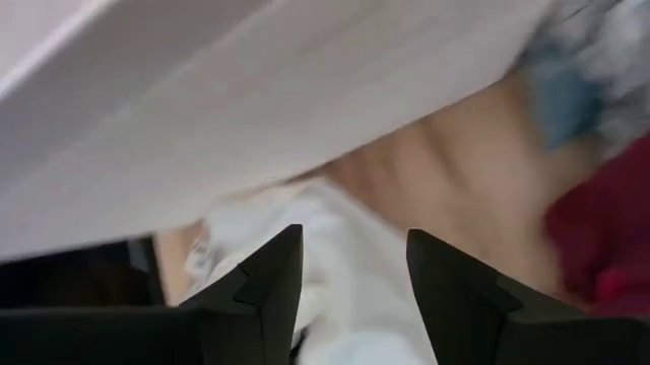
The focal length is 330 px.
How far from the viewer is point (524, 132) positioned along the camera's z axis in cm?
22.2

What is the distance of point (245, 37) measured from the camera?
0.092m

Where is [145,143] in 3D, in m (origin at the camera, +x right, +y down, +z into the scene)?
(-0.070, -0.016, 0.128)

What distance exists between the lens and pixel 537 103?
0.195m

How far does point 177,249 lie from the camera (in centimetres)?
33.4

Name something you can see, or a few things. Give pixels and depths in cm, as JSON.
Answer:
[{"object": "white cloth", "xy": [345, 289], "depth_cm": 22.6}]

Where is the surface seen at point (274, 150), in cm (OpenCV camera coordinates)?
(-3.0, -2.0, 19.1)

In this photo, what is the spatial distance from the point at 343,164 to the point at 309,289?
4.02 inches

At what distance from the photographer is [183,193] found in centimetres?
20.3

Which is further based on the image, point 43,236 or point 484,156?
point 484,156

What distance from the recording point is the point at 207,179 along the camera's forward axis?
196 millimetres

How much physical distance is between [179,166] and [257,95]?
64 millimetres

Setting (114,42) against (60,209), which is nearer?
(114,42)

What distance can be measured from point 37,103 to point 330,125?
12.8 cm

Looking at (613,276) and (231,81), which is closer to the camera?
(231,81)

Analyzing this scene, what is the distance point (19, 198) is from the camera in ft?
0.446

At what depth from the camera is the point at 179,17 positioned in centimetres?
7.8

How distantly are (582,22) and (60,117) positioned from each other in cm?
20.8
